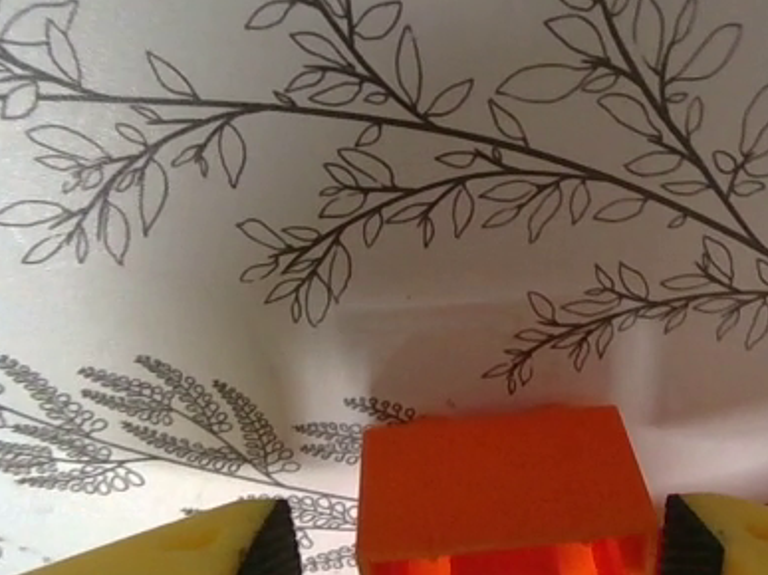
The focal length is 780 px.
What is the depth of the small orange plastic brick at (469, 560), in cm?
8.4
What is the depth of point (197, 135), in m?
0.080
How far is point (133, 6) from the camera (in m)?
0.073
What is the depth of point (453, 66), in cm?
7.9
